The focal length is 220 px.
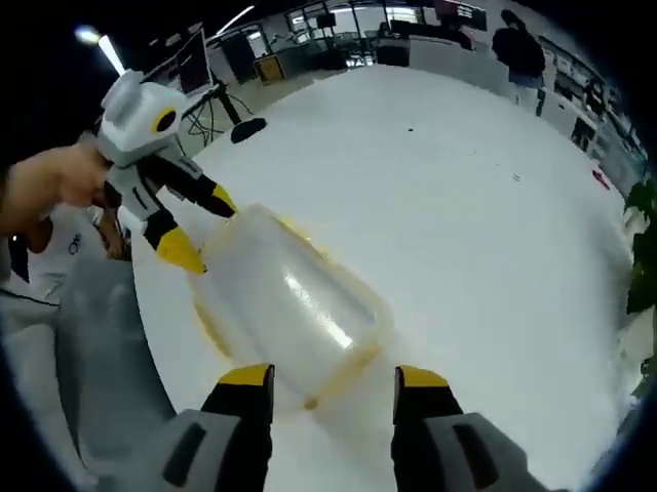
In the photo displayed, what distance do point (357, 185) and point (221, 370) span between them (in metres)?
0.296

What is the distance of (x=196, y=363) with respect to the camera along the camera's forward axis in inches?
8.30

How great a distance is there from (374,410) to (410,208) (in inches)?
9.06

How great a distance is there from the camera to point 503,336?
0.160 metres

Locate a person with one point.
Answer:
[518,50]

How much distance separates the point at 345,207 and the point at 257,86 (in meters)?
5.129

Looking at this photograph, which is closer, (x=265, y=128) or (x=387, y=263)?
(x=387, y=263)

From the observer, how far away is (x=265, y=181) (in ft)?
1.098

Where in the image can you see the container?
[292,308]

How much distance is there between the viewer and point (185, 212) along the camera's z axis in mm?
359

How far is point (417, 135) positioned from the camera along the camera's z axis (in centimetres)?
32.3

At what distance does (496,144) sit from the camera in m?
0.286

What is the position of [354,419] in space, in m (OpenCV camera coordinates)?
(0.023, 0.145, 0.159)

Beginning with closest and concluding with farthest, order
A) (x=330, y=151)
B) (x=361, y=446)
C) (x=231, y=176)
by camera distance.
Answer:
(x=361, y=446), (x=330, y=151), (x=231, y=176)

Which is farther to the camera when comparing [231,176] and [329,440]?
[231,176]

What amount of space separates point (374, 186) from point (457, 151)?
7.10 inches

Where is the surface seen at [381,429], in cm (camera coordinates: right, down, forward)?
(4.7, 15.4, 15.0)

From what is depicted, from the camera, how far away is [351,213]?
265 mm

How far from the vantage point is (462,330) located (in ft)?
0.578
